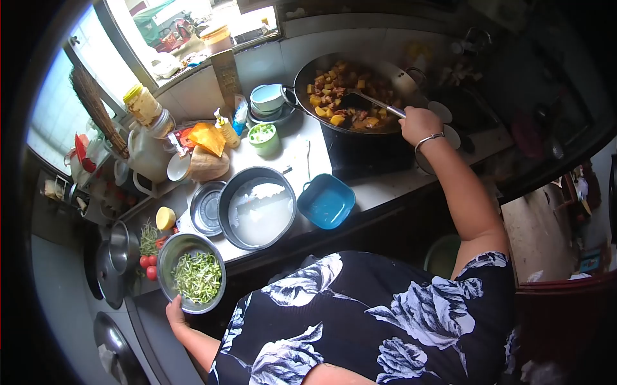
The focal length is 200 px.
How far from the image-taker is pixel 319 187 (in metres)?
0.635

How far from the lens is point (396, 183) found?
0.646m

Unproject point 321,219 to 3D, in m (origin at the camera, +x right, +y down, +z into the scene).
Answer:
(-0.005, 0.065, 0.622)

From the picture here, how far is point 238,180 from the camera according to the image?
559mm

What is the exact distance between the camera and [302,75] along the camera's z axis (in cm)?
51.8

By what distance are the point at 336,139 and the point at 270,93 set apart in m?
0.327

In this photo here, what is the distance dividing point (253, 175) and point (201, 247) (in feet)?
0.874

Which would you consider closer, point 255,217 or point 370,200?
point 255,217

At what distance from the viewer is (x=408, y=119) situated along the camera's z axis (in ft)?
1.155

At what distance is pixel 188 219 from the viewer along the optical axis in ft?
2.049

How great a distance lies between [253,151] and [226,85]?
11.32 inches

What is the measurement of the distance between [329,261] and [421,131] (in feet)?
0.953

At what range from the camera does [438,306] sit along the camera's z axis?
171mm

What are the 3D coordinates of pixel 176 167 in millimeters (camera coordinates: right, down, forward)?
(-600, -128, 638)

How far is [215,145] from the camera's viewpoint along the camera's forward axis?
602 millimetres

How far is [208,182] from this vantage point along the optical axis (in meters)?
0.656

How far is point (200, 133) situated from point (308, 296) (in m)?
0.625

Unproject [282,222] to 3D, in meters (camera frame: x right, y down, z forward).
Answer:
(-0.118, 0.068, 0.561)

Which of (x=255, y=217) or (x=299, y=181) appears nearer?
(x=255, y=217)

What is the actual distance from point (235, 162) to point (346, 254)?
1.942 ft
